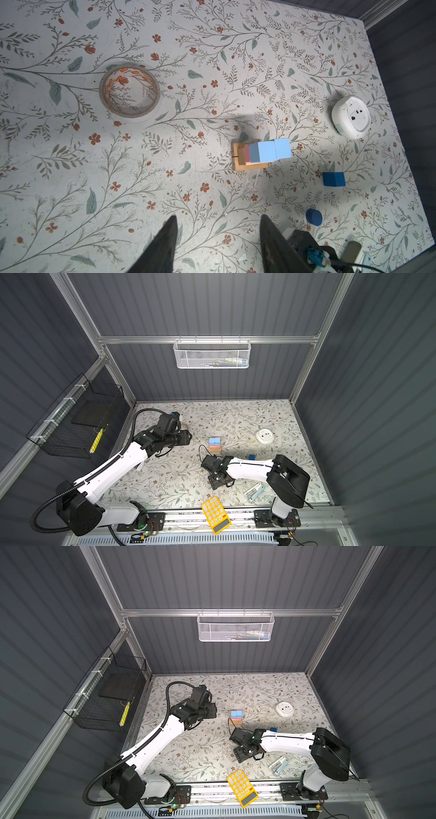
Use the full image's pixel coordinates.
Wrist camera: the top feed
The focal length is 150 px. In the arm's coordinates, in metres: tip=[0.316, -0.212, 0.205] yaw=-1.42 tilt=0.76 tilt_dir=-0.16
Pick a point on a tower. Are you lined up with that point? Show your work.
Tower: pixel (260, 154)
Spot straight below the gripper: (186, 194)
Gap right in the image ~ 0.098 m
Gap up in the image ~ 0.058 m
Image right, in the arm's axes = (cos(yaw), sin(yaw)) = (cos(-1.42), sin(-1.42)) = (0.150, -0.989)
Image up, in the arm's axes = (-sin(yaw), cos(yaw)) = (0.989, 0.150)
Move = gap right * image right + gap up * image up = 0.098 * (0.150, -0.989) + 0.058 * (0.989, 0.150) = (0.072, -0.088) m
New position = tip + move = (0.316, -0.212) + (0.072, -0.088) = (0.388, -0.300) m
Length of the move = sqrt(0.072**2 + (-0.088)**2) = 0.114 m
Lined up (within 0.02 m)? 0.114 >= 0.02, so no
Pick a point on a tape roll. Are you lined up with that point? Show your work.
Tape roll: pixel (129, 92)
Spot straight below the gripper: (186, 194)
Gap right in the image ~ -0.109 m
Gap up in the image ~ 0.167 m
Image right, in the arm's axes = (cos(yaw), sin(yaw)) = (cos(-1.42), sin(-1.42)) = (0.150, -0.989)
Image up, in the arm's axes = (-sin(yaw), cos(yaw)) = (0.989, 0.150)
Move = gap right * image right + gap up * image up = -0.109 * (0.150, -0.989) + 0.167 * (0.989, 0.150) = (0.149, 0.133) m
New position = tip + move = (0.316, -0.212) + (0.149, 0.133) = (0.465, -0.079) m
Length of the move = sqrt(0.149**2 + 0.133**2) = 0.200 m
Lined up (within 0.02 m)? 0.200 >= 0.02, so no
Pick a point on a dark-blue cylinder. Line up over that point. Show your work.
Dark-blue cylinder: pixel (313, 217)
Spot straight below the gripper: (186, 194)
Gap right in the image ~ 0.268 m
Gap up in the image ~ -0.051 m
Image right, in the arm's axes = (cos(yaw), sin(yaw)) = (cos(-1.42), sin(-1.42)) = (0.150, -0.989)
Image up, in the arm's axes = (-sin(yaw), cos(yaw)) = (0.989, 0.150)
Move = gap right * image right + gap up * image up = 0.268 * (0.150, -0.989) + (-0.051) * (0.989, 0.150) = (-0.010, -0.273) m
New position = tip + move = (0.316, -0.212) + (-0.010, -0.273) = (0.306, -0.485) m
Length of the move = sqrt((-0.010)**2 + (-0.273)**2) = 0.273 m
Lined up before moving (within 0.02 m)? 0.273 >= 0.02, so no
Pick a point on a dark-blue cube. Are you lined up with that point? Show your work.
Dark-blue cube: pixel (333, 178)
Spot straight below the gripper: (186, 194)
Gap right in the image ~ 0.325 m
Gap up in the image ~ 0.023 m
Image right, in the arm's axes = (cos(yaw), sin(yaw)) = (cos(-1.42), sin(-1.42)) = (0.150, -0.989)
Image up, in the arm's axes = (-sin(yaw), cos(yaw)) = (0.989, 0.150)
Move = gap right * image right + gap up * image up = 0.325 * (0.150, -0.989) + 0.023 * (0.989, 0.150) = (0.071, -0.318) m
New position = tip + move = (0.316, -0.212) + (0.071, -0.318) = (0.387, -0.530) m
Length of the move = sqrt(0.071**2 + (-0.318)**2) = 0.326 m
Lined up (within 0.02 m)? 0.326 >= 0.02, so no
